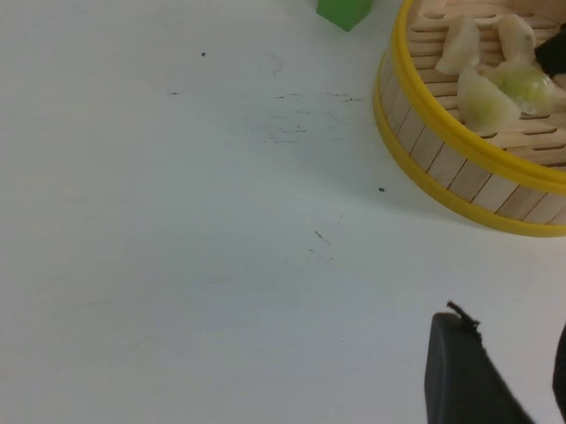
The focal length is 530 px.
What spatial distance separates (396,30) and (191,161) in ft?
0.58

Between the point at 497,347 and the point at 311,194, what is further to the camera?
the point at 311,194

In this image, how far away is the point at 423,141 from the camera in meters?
0.37

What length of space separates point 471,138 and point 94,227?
246 millimetres

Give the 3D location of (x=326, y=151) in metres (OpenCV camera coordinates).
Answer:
(0.032, -0.045, 0.397)

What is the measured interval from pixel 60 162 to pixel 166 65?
117 millimetres

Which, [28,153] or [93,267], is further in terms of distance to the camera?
[28,153]

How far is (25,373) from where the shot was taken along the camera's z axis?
0.29 meters

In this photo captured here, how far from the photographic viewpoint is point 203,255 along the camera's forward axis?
1.109 ft

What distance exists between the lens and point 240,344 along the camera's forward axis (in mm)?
310

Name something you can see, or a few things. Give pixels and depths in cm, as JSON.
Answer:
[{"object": "steamer", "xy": [494, 159], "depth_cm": 33.6}]

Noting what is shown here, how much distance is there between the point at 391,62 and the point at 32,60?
0.27m

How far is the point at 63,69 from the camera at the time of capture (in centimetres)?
40.7

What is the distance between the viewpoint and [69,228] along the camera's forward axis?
33.7 centimetres

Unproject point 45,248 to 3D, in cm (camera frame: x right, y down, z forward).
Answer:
(-14.3, 2.2, 32.8)

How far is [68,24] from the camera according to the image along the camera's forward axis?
1.423 ft

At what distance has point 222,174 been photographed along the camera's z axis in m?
0.37

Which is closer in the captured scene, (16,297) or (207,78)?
(16,297)
